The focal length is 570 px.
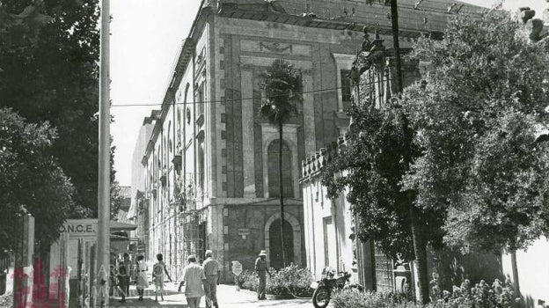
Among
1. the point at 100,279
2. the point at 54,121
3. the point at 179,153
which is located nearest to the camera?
the point at 100,279

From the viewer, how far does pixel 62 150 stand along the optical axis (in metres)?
16.4

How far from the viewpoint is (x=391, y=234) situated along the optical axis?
1274cm

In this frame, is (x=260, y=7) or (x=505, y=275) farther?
(x=260, y=7)

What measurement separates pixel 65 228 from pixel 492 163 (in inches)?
393

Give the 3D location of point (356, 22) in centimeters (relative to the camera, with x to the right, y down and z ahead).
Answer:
(496, -793, 3431)

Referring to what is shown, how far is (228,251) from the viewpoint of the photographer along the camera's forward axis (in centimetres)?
2919

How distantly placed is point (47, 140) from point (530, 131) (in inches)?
333

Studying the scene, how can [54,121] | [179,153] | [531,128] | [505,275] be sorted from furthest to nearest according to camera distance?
[179,153]
[54,121]
[505,275]
[531,128]

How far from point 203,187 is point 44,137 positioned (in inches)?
851

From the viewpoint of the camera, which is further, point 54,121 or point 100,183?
point 54,121

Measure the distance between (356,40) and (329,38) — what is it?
1.83 meters

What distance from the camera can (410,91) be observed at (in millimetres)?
9938

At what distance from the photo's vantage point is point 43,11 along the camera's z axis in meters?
13.8

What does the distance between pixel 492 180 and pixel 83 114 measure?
12.2 meters

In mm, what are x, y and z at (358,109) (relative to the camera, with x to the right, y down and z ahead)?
(1840, -973, 12469)

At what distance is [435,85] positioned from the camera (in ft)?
29.6

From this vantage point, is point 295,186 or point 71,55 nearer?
point 71,55

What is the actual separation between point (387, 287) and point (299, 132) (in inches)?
636

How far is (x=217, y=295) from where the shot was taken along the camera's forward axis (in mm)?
22234

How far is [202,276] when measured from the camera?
13.9m

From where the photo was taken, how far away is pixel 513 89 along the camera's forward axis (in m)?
7.98

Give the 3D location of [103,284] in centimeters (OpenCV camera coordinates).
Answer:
(-293, 224, 974)
